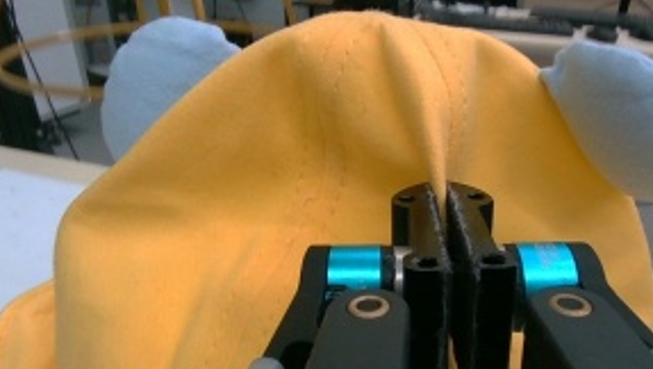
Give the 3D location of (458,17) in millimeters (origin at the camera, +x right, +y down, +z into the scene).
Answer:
(399, -504, 1466)

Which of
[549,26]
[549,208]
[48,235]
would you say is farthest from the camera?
[549,26]

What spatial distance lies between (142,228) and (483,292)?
115 millimetres

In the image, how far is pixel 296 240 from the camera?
15.0 cm

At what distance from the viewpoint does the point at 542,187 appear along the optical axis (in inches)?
6.03

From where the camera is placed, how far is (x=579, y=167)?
0.152 m

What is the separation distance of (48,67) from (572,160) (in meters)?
2.440

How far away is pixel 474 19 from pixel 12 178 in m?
1.269

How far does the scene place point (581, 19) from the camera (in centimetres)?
145.5

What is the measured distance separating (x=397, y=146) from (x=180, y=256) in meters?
0.073

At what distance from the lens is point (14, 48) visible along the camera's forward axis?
1354mm

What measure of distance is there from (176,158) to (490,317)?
0.109m

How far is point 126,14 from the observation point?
9.887 ft

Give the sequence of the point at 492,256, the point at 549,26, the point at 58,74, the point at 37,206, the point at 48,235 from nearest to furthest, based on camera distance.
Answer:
the point at 492,256
the point at 48,235
the point at 37,206
the point at 549,26
the point at 58,74

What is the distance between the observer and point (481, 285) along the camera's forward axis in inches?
2.96

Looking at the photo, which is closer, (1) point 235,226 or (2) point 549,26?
(1) point 235,226

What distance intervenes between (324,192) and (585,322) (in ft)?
0.327

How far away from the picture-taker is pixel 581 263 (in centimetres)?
7.7

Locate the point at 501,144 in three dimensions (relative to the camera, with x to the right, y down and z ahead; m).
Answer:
(0.056, -0.013, 0.154)

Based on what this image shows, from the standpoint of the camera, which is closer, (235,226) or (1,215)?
(235,226)

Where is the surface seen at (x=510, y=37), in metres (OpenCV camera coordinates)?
(0.488, -0.389, 1.269)

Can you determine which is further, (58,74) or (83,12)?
(83,12)

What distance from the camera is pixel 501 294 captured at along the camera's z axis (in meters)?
0.075
